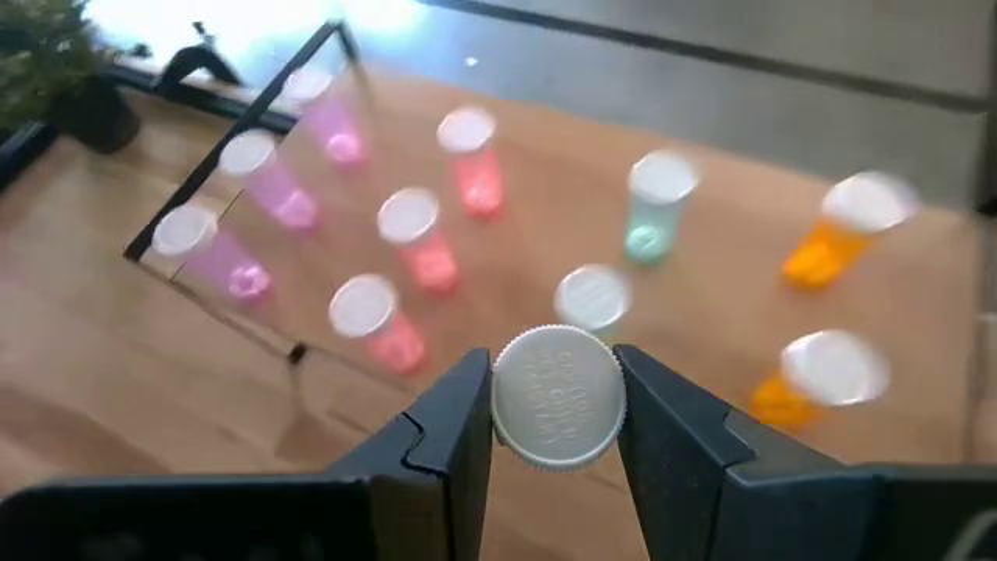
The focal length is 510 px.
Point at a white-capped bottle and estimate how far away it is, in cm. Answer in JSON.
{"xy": [558, 396], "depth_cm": 9.4}
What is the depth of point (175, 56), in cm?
57.4
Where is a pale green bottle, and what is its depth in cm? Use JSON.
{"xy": [592, 299], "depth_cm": 19.6}
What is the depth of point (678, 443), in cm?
7.2
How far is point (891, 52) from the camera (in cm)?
171.2
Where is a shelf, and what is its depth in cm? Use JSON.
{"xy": [514, 141], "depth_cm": 31.9}
